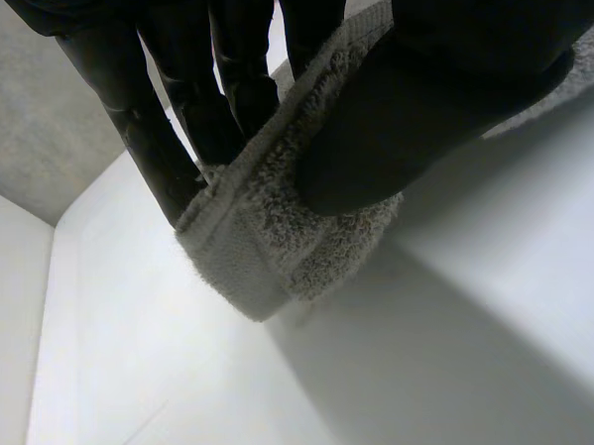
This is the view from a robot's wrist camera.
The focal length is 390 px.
> I need to know which is nearer the camera, the spot at (59,338) or the spot at (122,165). Tell me briefly.
It looks like the spot at (59,338) is nearer.
> what is distance of the spot at (195,443) to the camera
Tell me briefly.
Close to 22.5 cm.
> From the camera, how far is the spot at (288,442)? Tell me briefly.
The depth is 19.3 cm.
> Range to the spot at (413,352)? Tell me briefly.
Maybe 18.2 cm.
> By how much does the camera's distance to the spot at (174,397) exceed its distance to the spot at (504,159)? Tell me briefly.
Depth difference is 4.7 cm.
